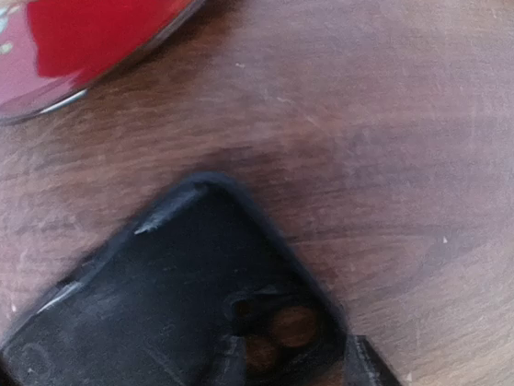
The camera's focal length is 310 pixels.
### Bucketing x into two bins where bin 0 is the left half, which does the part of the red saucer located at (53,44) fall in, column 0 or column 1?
Column 0.

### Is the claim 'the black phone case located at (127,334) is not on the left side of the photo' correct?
No.

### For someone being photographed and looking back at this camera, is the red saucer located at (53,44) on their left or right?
Right.

